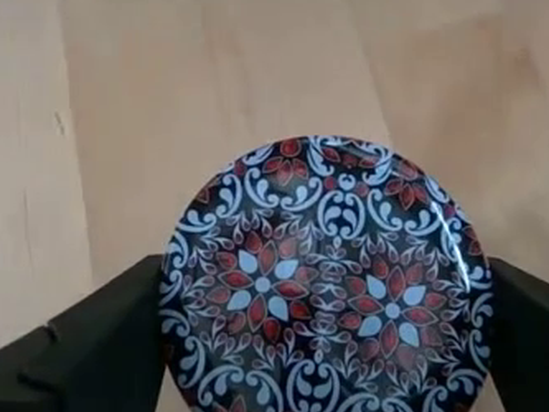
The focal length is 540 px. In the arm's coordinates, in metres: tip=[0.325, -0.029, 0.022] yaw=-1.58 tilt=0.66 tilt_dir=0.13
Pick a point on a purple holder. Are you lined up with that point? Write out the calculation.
Purple holder: at (323, 307)
Going straight down, the gripper lands at: (328, 284)
Error right in the picture ≈ -0.001 m
Error up in the picture ≈ -0.006 m
Picture right, in the arm's axes = (cos(yaw), sin(yaw)) = (cos(-1.58), sin(-1.58)) = (-0.009, -1.000)
Picture up, in the arm's axes = (-sin(yaw), cos(yaw)) = (1.000, -0.009)
Move = error right · picture right + error up · picture up = -0.001 · (-0.009, -1.000) + (-0.006) · (1.000, -0.009) = (-0.006, 0.001) m
New position = tip + move = (0.325, -0.029) + (-0.006, 0.001) = (0.319, -0.028) m
Length of the move = √((-0.006)² + 0.001²) = 0.006 m
Lined up (within 0.02 m)? 0.006 < 0.02, so yes
